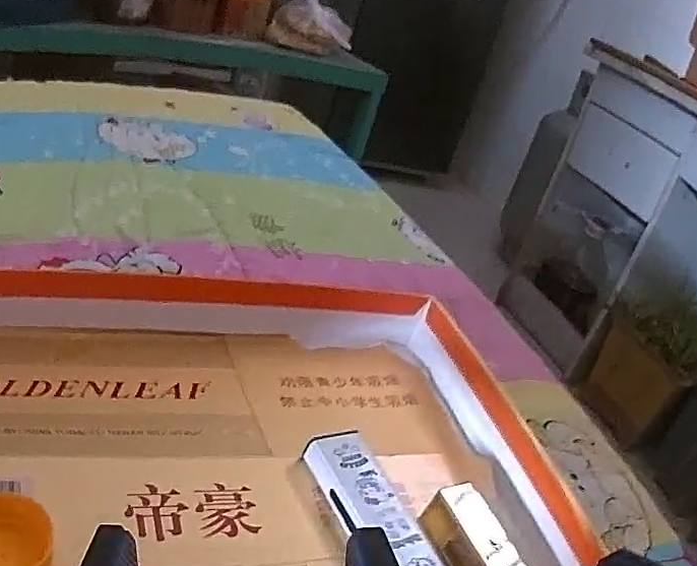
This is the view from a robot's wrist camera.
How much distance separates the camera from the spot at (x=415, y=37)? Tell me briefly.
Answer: The spot at (x=415, y=37) sits about 209.1 centimeters away.
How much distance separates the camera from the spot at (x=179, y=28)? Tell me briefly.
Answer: The spot at (x=179, y=28) sits about 99.5 centimeters away.
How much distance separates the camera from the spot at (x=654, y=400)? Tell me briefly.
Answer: The spot at (x=654, y=400) sits about 125.4 centimeters away.
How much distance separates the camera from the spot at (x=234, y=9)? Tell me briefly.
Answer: The spot at (x=234, y=9) sits about 103.0 centimeters away.
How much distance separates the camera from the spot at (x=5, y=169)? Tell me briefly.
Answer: The spot at (x=5, y=169) sits about 40.9 centimeters away.
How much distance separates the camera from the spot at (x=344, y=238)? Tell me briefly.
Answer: The spot at (x=344, y=238) sits about 46.4 centimeters away.
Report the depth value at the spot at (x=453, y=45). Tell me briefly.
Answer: Roughly 216.8 centimeters from the viewpoint.
